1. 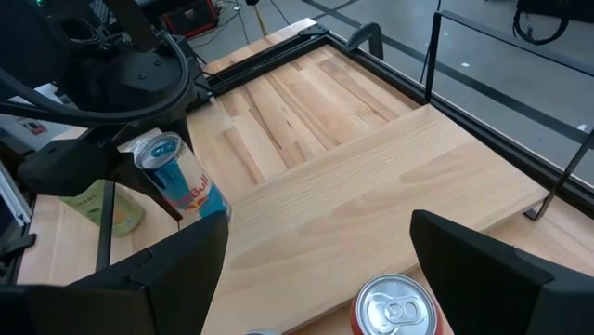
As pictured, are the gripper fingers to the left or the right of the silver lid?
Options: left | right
right
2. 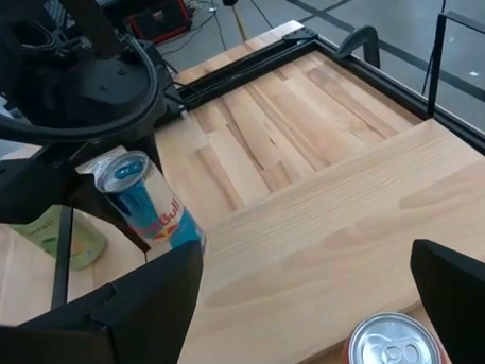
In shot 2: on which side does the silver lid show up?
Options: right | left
left
